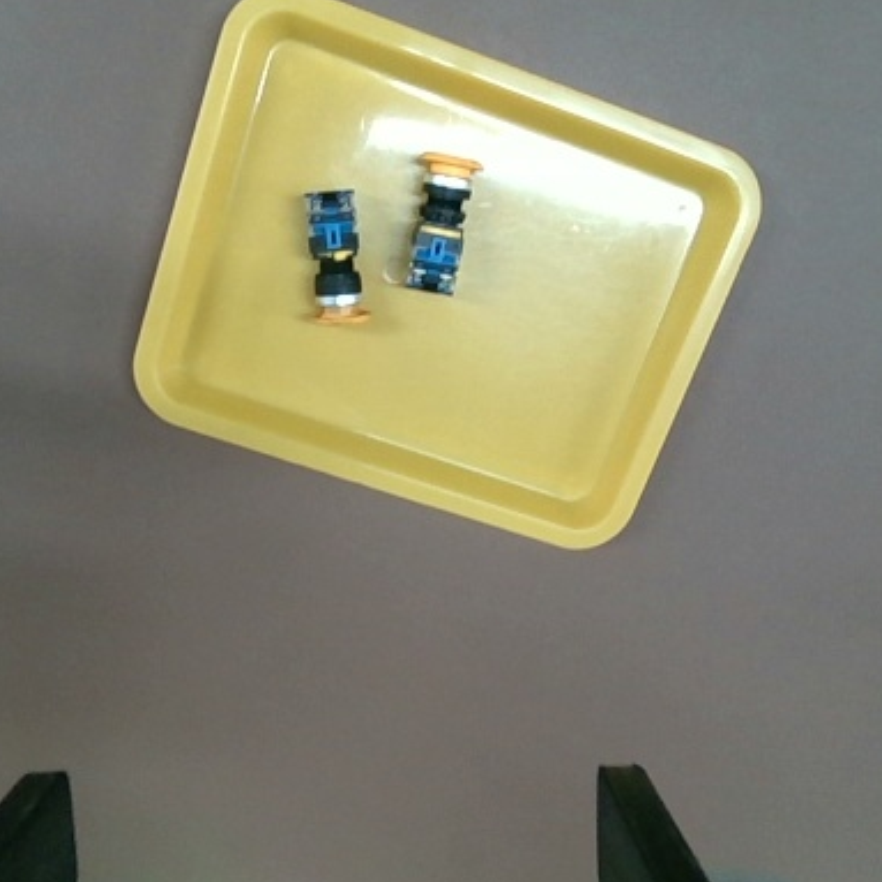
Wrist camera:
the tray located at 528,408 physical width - 33 centimeters
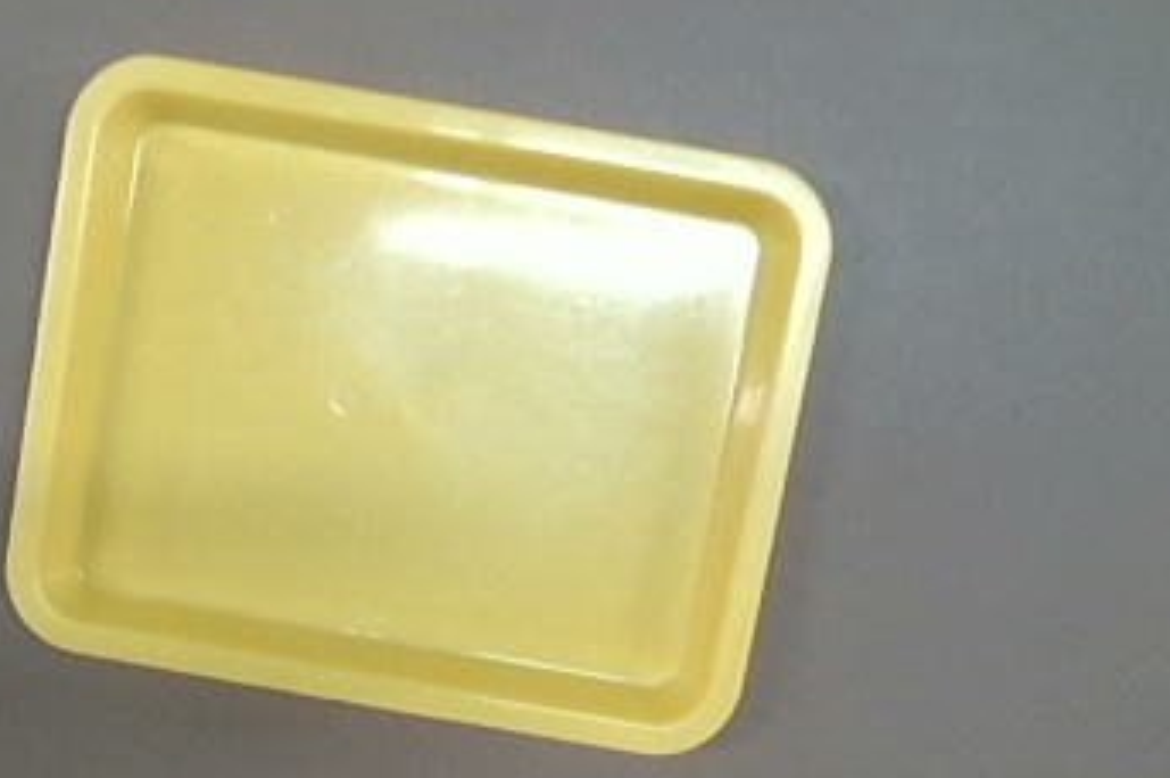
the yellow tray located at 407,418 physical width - 33 centimeters
